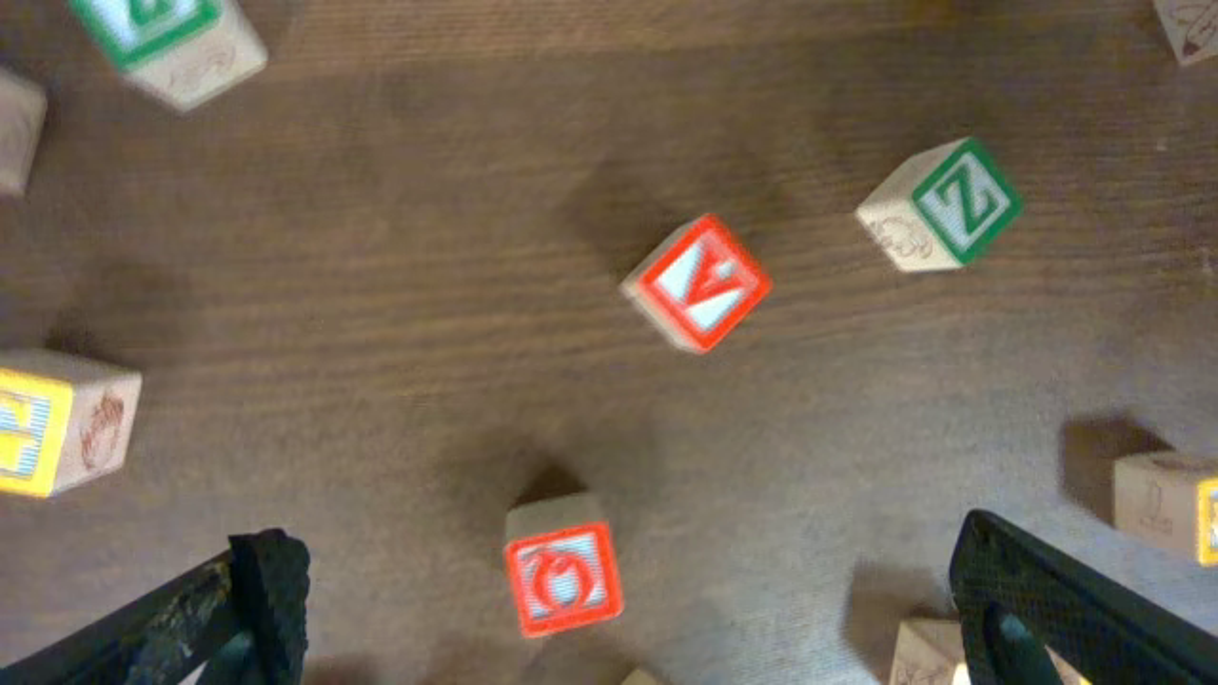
- Going straight to the red-faced block located at column 564, row 581 from the cube located at column 944, row 202, does the wrist move toward the image's right or left side?
= left
- If a text caption were centered exactly between the pale block located at column 1165, row 484 and the red-faced block located at column 564, row 581, on which side of the caption would the red-faced block located at column 564, row 581 be: right or left?
= left
- If the pale block located at column 1165, row 484 were pushed directly toward the centre of the photo, which way would it move in the image, right or left?
= left
- If each object's y is its pixel distance from the top edge of the image, which is farther from zero, the red-faced block located at column 564, row 581 or the cube located at column 944, row 202?
= the red-faced block
